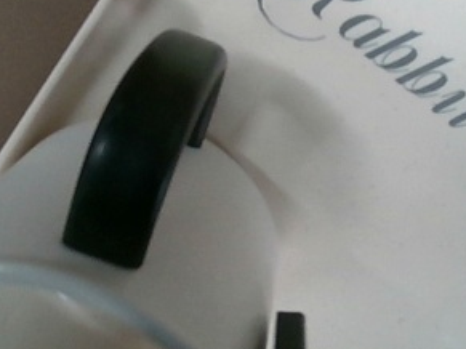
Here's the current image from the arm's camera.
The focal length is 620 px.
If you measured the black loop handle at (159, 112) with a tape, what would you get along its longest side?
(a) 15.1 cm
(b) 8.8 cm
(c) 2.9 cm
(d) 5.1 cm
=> d
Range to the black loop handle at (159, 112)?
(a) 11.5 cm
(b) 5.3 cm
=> a
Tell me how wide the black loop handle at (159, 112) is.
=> 1.6 cm
